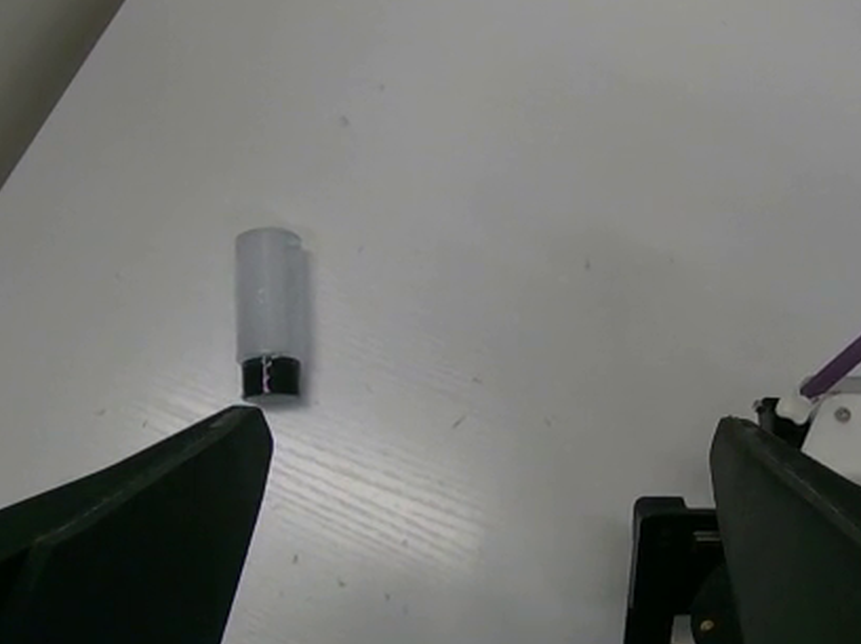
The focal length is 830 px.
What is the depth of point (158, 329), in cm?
44.9
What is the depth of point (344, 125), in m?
0.495
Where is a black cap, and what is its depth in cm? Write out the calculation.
Location: (272, 373)
Opposite edges: (243, 376), (299, 376)
Size in the image = 299 − 243 = 56 px
Actual size ≈ 2.8 cm
Distance from the camera = focal length × actual size ÷ size in the image = 830 × 2.8 ÷ 56 = 41.5 cm
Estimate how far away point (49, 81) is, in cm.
49.4
